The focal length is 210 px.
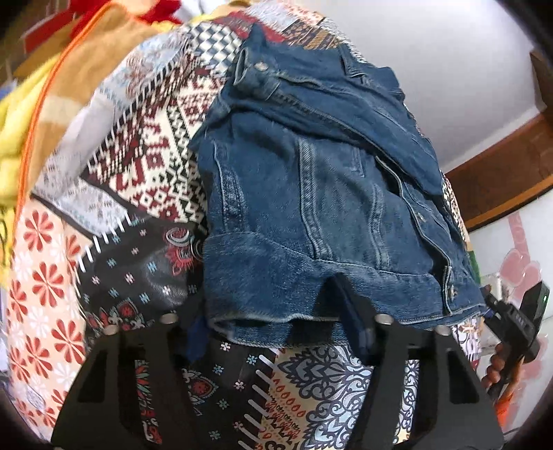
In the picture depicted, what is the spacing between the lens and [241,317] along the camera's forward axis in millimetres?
88

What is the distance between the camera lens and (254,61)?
0.213m

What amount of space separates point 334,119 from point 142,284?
26.0 centimetres

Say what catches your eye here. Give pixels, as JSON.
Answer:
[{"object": "denim jacket", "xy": [311, 194]}]

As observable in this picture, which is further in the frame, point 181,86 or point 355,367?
point 181,86

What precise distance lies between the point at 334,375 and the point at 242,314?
0.073 metres

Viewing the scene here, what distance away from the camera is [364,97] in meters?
0.276

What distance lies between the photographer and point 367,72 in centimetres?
34.5

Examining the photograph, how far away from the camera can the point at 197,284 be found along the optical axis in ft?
0.449

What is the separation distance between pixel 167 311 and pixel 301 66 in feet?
1.144

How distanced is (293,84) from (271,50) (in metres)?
0.094

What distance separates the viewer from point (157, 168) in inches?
6.57

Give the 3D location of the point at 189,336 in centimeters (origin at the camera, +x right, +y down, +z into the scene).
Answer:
(-3.3, 4.3, 6.7)

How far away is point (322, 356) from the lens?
4.34 inches

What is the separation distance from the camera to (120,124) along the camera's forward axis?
151 mm

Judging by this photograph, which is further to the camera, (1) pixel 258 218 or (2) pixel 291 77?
(2) pixel 291 77

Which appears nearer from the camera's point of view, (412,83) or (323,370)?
(323,370)

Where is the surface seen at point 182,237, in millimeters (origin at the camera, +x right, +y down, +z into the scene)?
(-73, 11, 152)
